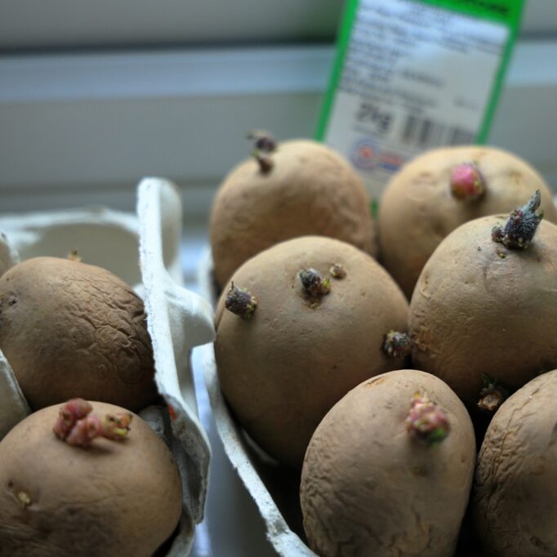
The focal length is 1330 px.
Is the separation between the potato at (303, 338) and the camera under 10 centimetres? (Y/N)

N.

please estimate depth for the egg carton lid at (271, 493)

The egg carton lid at (271, 493) sits about 35.0 centimetres away.

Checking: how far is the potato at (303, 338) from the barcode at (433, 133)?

Straight line: 13.2 centimetres.

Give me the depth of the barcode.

44.3 centimetres from the camera.

